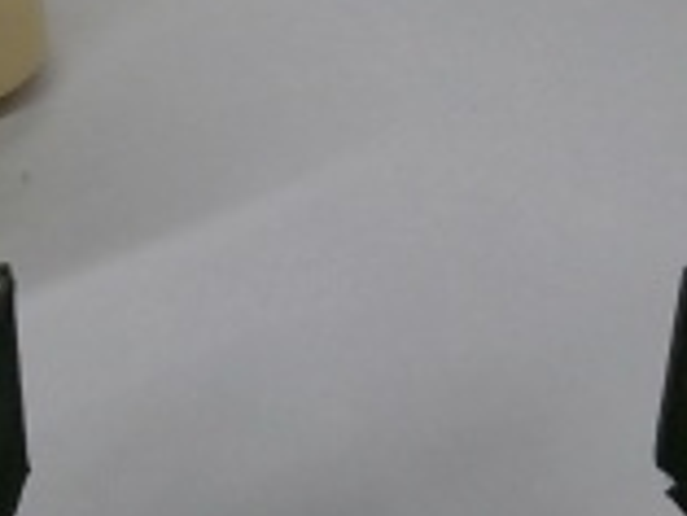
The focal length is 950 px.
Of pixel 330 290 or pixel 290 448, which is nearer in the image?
pixel 290 448

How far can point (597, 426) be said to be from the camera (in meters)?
0.165

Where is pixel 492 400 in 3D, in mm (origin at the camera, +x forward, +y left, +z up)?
(167, -26, -25)

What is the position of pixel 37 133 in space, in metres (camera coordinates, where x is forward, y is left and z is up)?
(0.204, 0.067, 0.027)

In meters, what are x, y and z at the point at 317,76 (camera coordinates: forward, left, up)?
(0.222, 0.006, 0.041)

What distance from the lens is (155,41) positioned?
227 mm

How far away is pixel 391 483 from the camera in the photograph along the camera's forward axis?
15.5 centimetres

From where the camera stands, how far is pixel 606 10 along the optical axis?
0.246 metres

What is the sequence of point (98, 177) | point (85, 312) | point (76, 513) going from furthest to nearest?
point (98, 177), point (85, 312), point (76, 513)

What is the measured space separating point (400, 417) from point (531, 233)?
53 millimetres

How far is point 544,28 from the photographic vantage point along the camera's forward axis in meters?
0.240

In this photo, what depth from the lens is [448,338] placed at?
0.577 feet

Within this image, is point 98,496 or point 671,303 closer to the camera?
point 98,496

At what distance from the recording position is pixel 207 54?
0.225 meters

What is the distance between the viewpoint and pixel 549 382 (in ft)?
0.560

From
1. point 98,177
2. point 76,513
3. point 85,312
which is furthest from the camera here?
point 98,177

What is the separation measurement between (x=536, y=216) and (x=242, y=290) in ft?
0.206

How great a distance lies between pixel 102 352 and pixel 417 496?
2.41 inches

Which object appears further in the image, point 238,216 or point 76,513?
point 238,216

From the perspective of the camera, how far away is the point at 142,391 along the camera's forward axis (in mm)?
163

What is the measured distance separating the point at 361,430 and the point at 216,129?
3.17 inches

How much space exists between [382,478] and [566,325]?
0.160 feet
